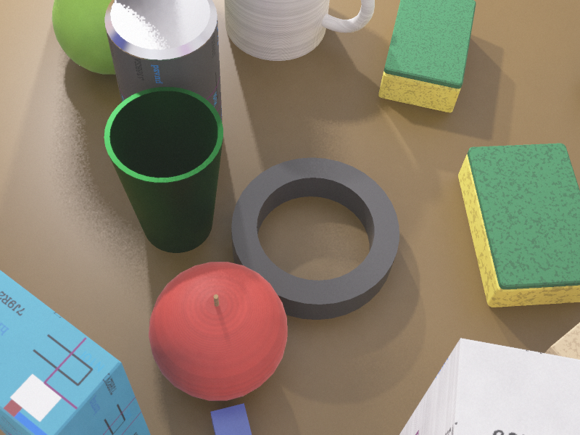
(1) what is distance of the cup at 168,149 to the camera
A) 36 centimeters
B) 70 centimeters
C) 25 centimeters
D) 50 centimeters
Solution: D
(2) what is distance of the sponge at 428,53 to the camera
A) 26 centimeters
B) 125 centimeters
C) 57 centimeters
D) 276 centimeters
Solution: C
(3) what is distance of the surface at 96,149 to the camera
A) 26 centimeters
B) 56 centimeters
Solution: B
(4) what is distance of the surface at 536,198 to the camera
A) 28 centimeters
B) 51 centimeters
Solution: B
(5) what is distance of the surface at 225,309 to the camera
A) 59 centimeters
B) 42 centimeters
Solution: B
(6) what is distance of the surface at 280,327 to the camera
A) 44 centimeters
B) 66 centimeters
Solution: A
